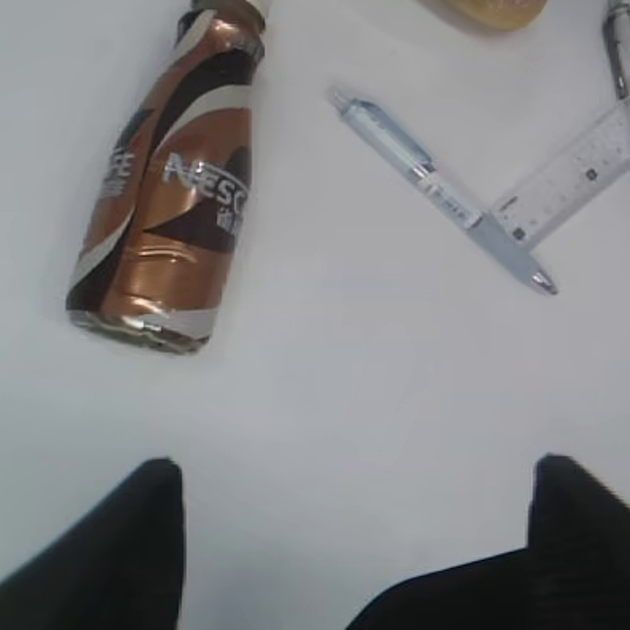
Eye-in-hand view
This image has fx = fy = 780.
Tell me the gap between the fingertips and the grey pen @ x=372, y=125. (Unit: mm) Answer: 279 mm
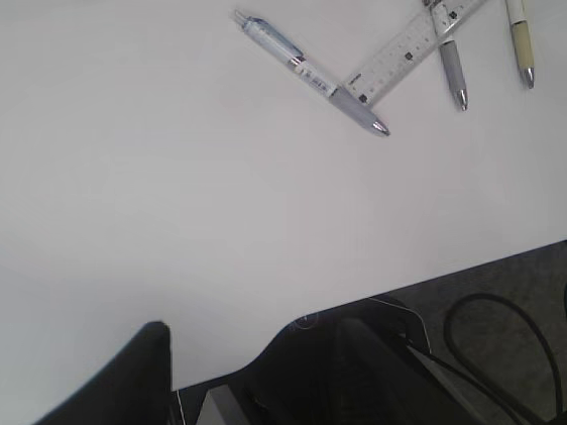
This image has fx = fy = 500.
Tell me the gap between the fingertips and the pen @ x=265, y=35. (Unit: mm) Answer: 304 mm
